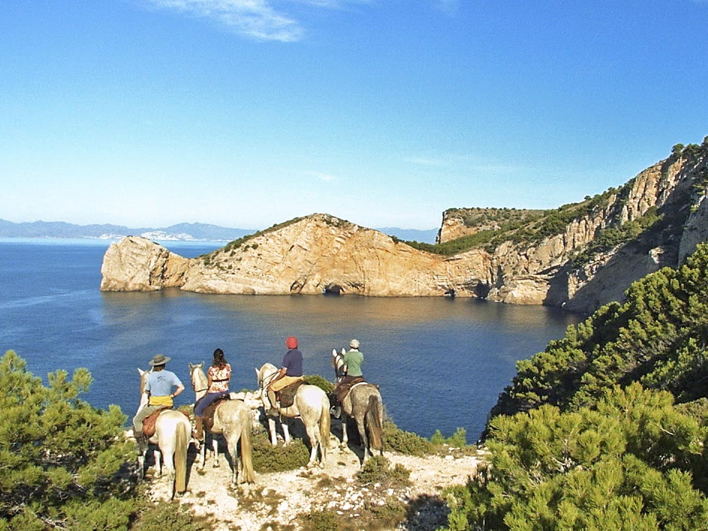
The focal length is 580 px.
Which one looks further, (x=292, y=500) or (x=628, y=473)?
(x=292, y=500)

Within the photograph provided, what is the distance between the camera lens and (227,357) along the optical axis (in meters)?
43.8

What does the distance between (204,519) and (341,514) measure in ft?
8.26

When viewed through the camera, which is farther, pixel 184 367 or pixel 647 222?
pixel 647 222

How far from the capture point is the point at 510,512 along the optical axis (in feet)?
20.6

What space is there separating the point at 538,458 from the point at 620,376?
14.6 metres

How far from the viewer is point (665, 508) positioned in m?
5.54

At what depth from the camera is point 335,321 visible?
63.6 metres

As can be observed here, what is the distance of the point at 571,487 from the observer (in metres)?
5.96

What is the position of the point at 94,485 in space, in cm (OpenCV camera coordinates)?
(-430, 363, 909)

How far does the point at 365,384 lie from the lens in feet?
43.6

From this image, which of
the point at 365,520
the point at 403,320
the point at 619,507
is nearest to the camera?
the point at 619,507

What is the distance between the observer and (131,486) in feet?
36.0

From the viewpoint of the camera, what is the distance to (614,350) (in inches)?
805

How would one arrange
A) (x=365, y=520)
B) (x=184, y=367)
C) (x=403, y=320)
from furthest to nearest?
(x=403, y=320), (x=184, y=367), (x=365, y=520)

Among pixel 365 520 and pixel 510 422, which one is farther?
pixel 365 520

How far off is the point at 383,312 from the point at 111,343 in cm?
3422

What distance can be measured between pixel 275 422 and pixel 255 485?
4121mm

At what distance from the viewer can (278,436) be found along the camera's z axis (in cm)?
1493

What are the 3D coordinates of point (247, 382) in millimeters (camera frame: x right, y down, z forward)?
(-7055, 7610, 36963)

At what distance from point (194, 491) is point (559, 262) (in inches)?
2949

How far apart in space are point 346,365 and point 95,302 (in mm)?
67674

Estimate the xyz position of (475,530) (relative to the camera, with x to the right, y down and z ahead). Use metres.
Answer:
(1.35, 3.03, 6.74)
